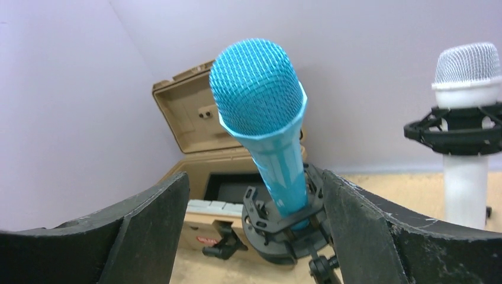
(1) Slicing the image top to bottom at a point between the white mic and the blue microphone, would the white mic be in the left or right half?
Solution: Right
(2) Placing cropped thumbnails of the blue microphone and the white mic side by side in their original left-to-right order, which would be at the right end, the blue microphone or the white mic?
Solution: The white mic
